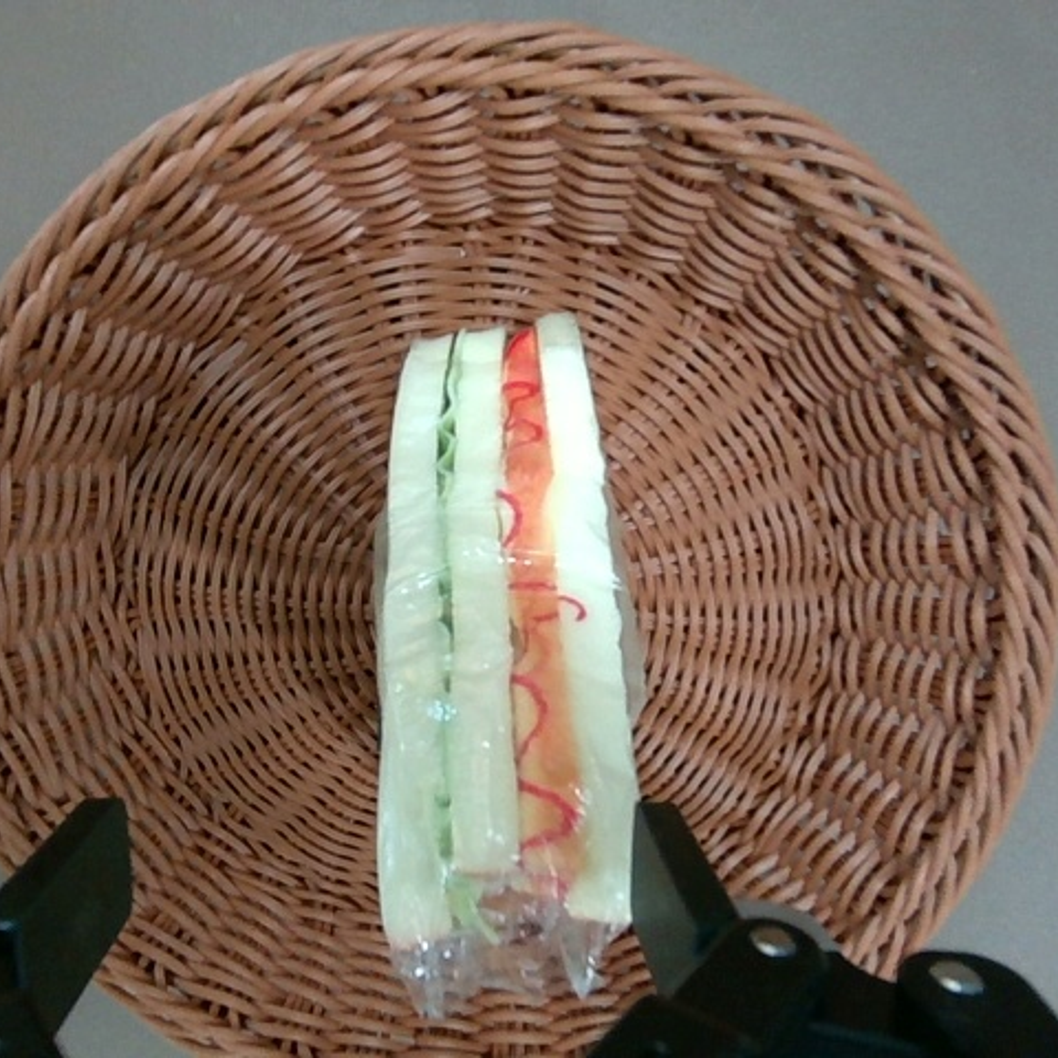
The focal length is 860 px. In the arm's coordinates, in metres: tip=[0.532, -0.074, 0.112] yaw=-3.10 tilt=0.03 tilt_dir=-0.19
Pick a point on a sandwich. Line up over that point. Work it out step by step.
Sandwich: pixel (501, 640)
Spot straight below the gripper: (388, 812)
Error right in the picture: about 0.022 m
Error up in the picture: about 0.029 m
Picture right, in the arm's axes = (cos(yaw), sin(yaw)) = (cos(-3.10), sin(-3.10)) = (-0.999, -0.042)
Picture up, in the arm's axes = (-sin(yaw), cos(yaw)) = (0.042, -0.999)
Move = error right * picture right + error up * picture up = 0.022 * (-0.999, -0.042) + 0.029 * (0.042, -0.999) = (-0.021, -0.030) m
Target = tip + move = (0.532, -0.074) + (-0.021, -0.030) = (0.511, -0.104) m
Distance to move = sqrt((-0.021)^2 + (-0.030)^2) = 0.037 m
Lined up before moving (within 0.02 m)? 0.037 >= 0.02, so no
